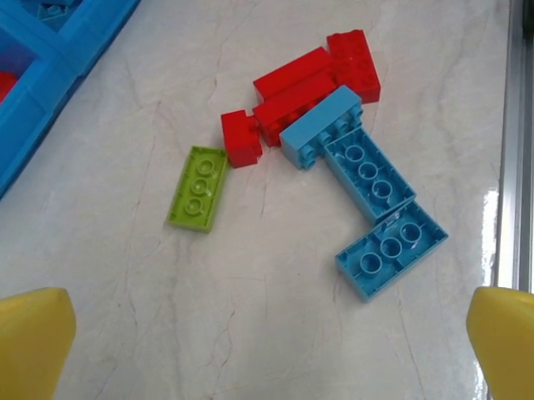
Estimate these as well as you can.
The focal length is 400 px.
Operator: A vertical line sweeps across the photo from right to left. Which does it reach last, the green lego at [195, 203] or the light blue brick at [335, 117]?
Robot: the green lego
Operator: If a robot sorting these two by position mixed up its rule and ordered them right-to-left instead of left-to-right, which comes first, the light blue brick at [335, 117] or the green lego at [195, 203]?
Robot: the light blue brick
Operator: If the robot must leave behind whichever item appears nearer the bottom of the photo, which of the light blue brick at [335, 117] or the green lego at [195, 203] does it take?
Robot: the light blue brick
